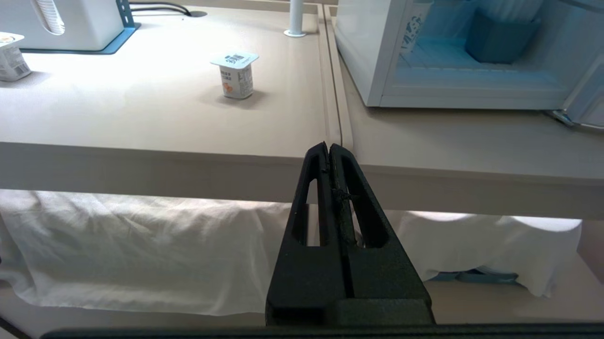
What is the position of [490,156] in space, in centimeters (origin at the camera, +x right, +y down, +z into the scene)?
(27.8, -2.2, 45.5)

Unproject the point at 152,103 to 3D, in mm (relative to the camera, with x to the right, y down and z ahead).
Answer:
(-244, -110, 497)

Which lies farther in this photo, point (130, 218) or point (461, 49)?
point (130, 218)

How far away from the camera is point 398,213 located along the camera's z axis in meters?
0.716

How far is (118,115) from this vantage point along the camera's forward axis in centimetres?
46.5

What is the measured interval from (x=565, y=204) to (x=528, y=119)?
157 millimetres

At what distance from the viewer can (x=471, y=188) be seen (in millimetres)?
452

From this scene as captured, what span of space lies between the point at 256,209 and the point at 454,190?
1.364 ft

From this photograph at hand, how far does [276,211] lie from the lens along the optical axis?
70.6 centimetres

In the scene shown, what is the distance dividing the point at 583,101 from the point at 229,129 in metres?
0.570

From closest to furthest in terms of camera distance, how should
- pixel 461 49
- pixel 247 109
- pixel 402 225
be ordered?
pixel 247 109
pixel 461 49
pixel 402 225

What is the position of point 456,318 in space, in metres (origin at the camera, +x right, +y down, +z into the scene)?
(0.388, 0.376, 0.779)

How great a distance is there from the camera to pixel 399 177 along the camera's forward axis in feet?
1.440

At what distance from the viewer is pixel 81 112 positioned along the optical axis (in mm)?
466

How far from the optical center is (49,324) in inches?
32.06

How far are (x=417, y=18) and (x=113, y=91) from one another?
0.536 m

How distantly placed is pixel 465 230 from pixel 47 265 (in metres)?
1.012

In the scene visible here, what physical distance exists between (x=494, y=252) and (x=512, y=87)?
1.362 ft

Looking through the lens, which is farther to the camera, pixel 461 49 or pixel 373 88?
pixel 461 49

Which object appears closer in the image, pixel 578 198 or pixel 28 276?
pixel 578 198

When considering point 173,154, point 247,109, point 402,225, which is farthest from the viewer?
point 402,225

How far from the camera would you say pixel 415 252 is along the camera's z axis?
737mm

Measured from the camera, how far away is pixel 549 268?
0.730m
